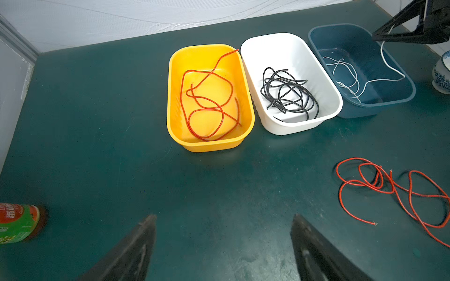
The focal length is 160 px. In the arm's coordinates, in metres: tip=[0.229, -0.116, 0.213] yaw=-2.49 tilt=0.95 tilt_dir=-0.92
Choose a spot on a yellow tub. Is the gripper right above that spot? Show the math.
Yellow tub: at (197, 57)
Spot straight below the gripper: (220, 224)
Gap right in the image ≈ -0.056 m
Gap up in the image ≈ 0.347 m
Image right, in the arm's axes = (cos(yaw), sin(yaw)) = (cos(-2.49), sin(-2.49)) = (-0.795, -0.606)
Image up, in the arm's axes = (-sin(yaw), cos(yaw)) = (0.606, -0.795)
Move = gap right × image right + gap up × image up = -0.056 × (-0.795, -0.606) + 0.347 × (0.606, -0.795) = (0.255, -0.242) m
New position = tip + move = (0.229, -0.116) + (0.255, -0.242) = (0.484, -0.358) m
Length of the move = √(0.255² + (-0.242)²) = 0.352 m
Lined up (within 0.02 m)? 0.352 ≥ 0.02, so no
